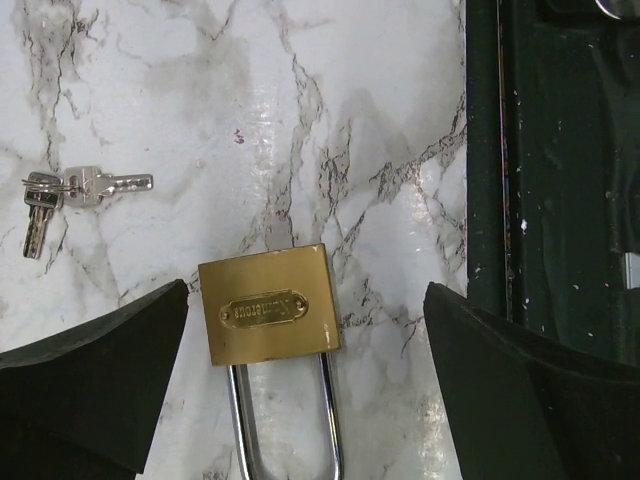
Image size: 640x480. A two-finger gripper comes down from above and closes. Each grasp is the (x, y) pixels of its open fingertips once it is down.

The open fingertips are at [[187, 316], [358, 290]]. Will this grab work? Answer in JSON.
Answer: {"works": true}

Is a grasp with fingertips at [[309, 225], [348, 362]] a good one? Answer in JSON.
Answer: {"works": true}

